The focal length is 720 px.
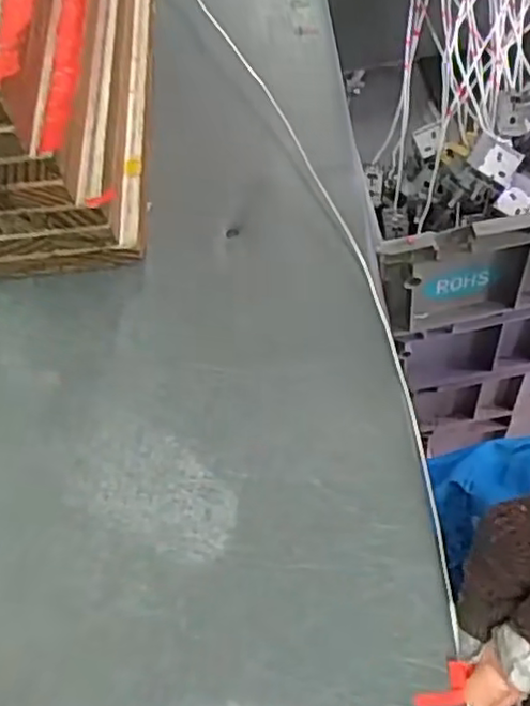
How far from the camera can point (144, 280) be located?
0.412m

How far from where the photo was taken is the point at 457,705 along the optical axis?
28.4cm

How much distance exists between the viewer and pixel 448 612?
304 millimetres

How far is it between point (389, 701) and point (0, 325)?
27.6cm

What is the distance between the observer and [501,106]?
650 mm

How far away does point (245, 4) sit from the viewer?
50.7 centimetres

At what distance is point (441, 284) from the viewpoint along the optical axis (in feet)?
2.094

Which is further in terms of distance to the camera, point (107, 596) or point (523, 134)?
point (523, 134)

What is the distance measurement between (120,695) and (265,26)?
41.9cm

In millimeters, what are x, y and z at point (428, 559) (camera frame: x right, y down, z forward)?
(72, 91, 316)

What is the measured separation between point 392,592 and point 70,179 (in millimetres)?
247

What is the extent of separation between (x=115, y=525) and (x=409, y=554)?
0.135 m

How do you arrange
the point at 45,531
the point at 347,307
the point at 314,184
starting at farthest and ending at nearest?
the point at 314,184
the point at 347,307
the point at 45,531

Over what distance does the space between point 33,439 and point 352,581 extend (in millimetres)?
170

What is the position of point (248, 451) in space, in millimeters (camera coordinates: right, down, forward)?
(-7, 48, 353)

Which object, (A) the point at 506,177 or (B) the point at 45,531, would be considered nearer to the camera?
(B) the point at 45,531

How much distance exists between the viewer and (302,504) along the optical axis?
1.101 ft

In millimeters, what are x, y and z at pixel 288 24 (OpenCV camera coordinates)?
(17, -233, 510)

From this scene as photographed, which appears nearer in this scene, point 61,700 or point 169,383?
point 61,700

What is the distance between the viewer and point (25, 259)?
40.8 centimetres

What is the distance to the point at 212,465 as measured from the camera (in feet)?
1.150

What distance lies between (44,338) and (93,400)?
51 mm

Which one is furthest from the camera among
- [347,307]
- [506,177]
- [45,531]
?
[506,177]
